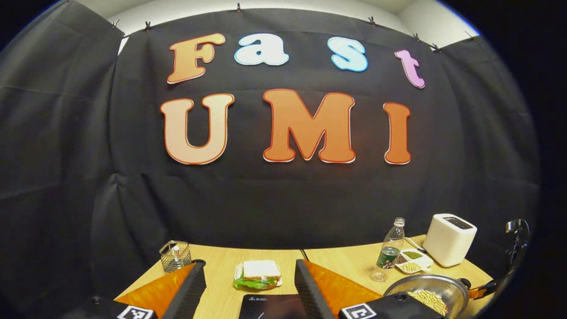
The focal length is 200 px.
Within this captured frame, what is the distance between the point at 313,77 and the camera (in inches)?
29.37

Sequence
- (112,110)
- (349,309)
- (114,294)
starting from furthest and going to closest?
(112,110) > (114,294) > (349,309)

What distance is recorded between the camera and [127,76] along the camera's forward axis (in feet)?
2.18

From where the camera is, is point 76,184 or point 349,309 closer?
point 349,309

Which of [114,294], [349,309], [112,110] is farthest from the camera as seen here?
[112,110]

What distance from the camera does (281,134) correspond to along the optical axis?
0.73 metres

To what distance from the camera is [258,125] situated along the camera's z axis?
2.392 ft

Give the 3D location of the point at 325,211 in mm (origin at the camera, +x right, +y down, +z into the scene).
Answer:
(177, 230, 752)

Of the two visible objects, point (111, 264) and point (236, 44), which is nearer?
point (111, 264)

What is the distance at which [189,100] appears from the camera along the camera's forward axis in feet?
2.35

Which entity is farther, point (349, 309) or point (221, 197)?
point (221, 197)

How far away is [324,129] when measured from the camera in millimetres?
738

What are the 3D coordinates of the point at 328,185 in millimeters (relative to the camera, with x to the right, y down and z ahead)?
(179, 111, 749)

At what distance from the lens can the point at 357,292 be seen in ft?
0.27

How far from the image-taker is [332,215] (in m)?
0.76

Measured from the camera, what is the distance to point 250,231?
0.73 metres

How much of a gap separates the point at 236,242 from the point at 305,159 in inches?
18.85

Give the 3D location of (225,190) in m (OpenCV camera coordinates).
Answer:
(-0.225, 0.138, 0.724)

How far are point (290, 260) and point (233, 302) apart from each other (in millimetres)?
286

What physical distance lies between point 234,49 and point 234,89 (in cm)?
24.8

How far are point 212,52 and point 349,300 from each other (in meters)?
0.99

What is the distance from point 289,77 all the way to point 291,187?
0.50m

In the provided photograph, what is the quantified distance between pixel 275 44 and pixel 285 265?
100.9cm
